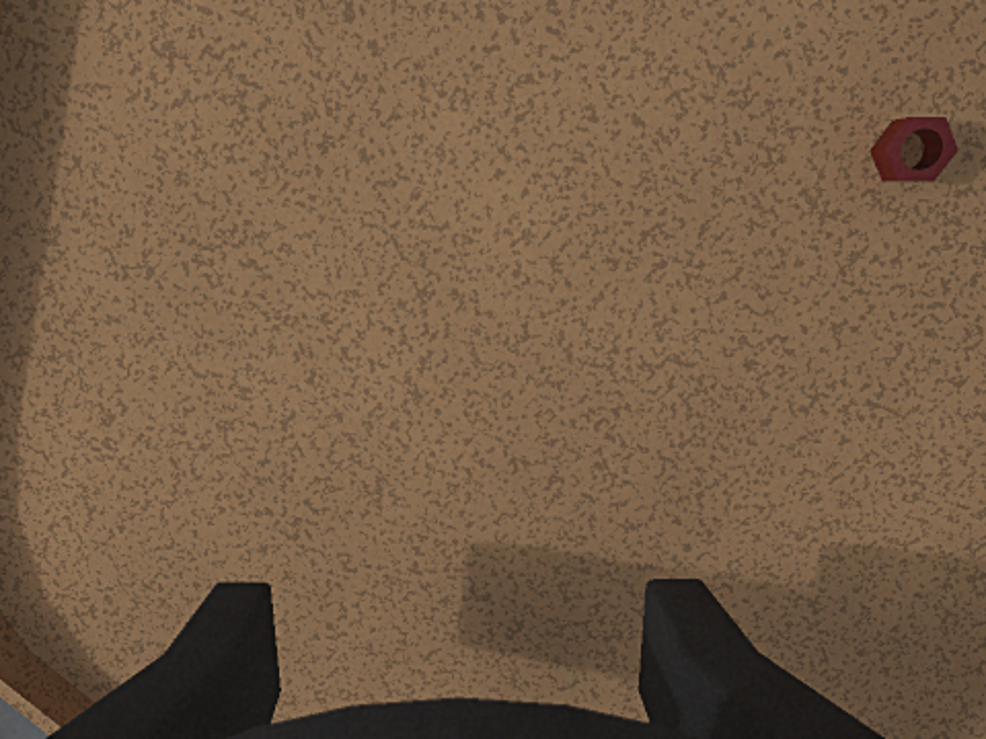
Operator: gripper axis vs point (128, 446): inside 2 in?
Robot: no
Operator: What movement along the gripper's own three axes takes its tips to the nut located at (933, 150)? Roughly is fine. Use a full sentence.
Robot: Along the gripper's own axes, the nut located at (933, 150) is offset from the fingertips by 3 in to the right, 3 in up and 1 in forward.
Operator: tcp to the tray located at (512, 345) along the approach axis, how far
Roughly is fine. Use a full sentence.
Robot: Counting only the direction the gripper points, the tray located at (512, 345) is ahead of the jaw tips by 1 in.
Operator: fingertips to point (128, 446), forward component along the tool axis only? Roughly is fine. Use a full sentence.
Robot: In the pointing direction, the distance still to close between the jaws and point (128, 446) is 1 in.
